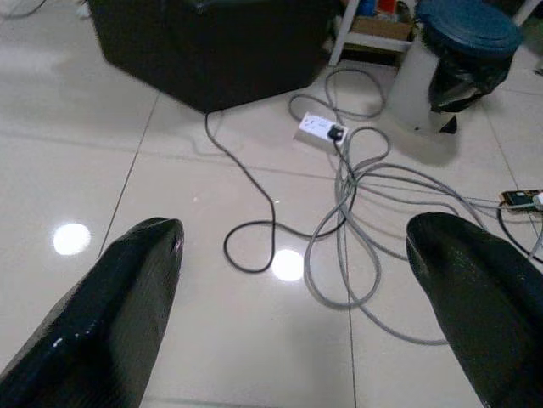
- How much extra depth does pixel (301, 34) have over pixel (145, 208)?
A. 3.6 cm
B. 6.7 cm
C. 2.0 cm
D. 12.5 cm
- D
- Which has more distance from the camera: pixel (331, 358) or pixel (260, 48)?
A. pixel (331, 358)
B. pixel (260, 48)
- B
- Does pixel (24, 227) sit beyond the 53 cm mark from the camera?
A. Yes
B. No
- A
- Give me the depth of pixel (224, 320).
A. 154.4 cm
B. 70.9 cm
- B
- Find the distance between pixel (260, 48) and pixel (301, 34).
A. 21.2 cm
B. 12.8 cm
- B
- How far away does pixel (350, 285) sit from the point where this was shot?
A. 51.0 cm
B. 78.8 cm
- B
